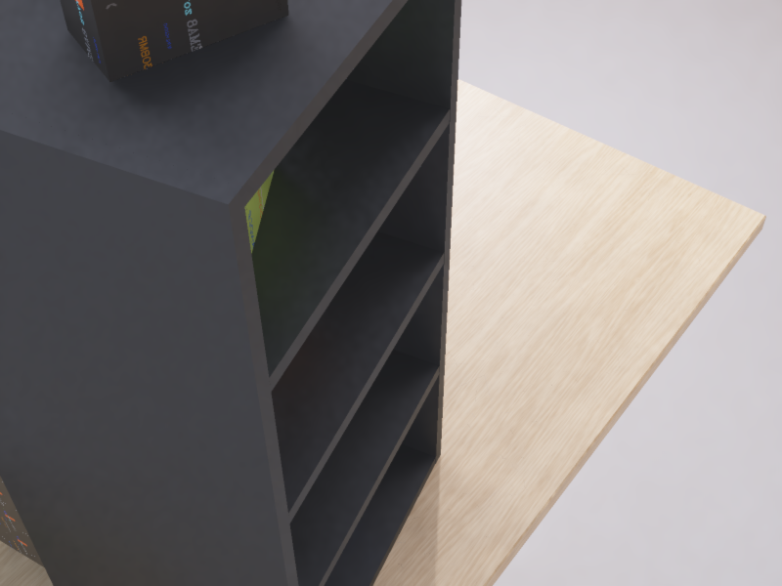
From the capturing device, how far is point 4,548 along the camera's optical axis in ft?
4.135

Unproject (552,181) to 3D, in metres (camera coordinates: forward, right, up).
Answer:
(1.661, 0.238, 0.165)

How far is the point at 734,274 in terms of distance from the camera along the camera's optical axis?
97.13 inches

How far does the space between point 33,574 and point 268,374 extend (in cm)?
63.8

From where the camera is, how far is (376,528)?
4.123 feet

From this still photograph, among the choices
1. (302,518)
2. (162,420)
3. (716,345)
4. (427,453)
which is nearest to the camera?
(162,420)

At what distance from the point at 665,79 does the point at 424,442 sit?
6.247ft

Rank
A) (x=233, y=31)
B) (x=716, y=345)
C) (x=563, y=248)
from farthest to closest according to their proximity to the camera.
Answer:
1. (x=716, y=345)
2. (x=563, y=248)
3. (x=233, y=31)

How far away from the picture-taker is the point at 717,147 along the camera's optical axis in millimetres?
2751

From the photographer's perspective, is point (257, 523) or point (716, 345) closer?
point (257, 523)

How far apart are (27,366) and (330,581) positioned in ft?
1.598

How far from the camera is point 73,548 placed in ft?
3.583

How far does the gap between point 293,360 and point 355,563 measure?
347mm

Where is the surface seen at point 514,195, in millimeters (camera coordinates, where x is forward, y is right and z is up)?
(1641, 180, 142)

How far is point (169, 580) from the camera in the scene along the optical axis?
1042 mm

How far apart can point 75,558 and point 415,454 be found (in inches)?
16.04

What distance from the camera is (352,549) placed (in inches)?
48.81

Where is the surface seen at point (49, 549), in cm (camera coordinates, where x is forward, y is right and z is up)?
(112.4, -34.1, -25.6)

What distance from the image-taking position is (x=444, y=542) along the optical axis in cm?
126.2

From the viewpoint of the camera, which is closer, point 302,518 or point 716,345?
point 302,518

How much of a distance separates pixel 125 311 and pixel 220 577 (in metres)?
0.343

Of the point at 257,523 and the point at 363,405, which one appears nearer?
the point at 257,523

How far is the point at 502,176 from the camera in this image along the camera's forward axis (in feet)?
5.476
